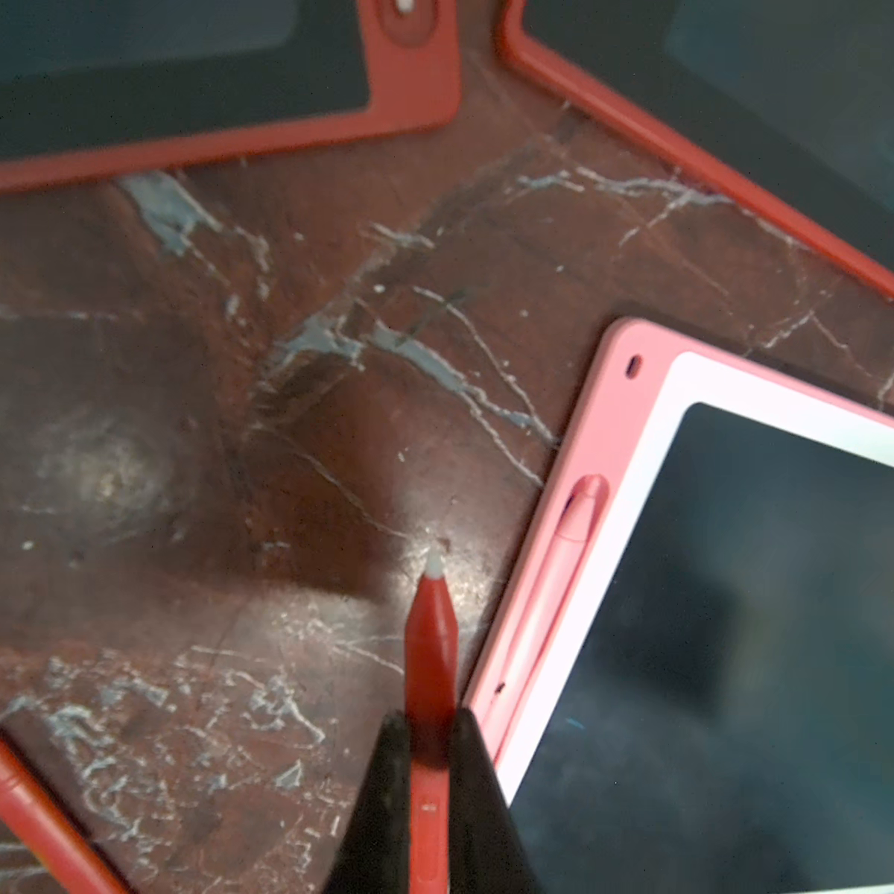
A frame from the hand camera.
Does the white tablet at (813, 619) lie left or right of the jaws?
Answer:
Right
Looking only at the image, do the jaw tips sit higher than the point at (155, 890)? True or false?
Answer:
True
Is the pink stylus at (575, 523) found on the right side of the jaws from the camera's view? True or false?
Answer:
True
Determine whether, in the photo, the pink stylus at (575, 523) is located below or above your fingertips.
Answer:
Above
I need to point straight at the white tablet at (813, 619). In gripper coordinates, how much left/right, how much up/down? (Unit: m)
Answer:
Right: 0.117 m / down: 0.024 m
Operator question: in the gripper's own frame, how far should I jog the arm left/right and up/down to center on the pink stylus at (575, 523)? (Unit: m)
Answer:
Right: 0.034 m / up: 0.021 m
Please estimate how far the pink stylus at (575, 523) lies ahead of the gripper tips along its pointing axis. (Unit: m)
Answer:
Roughly 0.034 m
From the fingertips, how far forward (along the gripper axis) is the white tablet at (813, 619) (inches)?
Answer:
Roughly 2.0 in
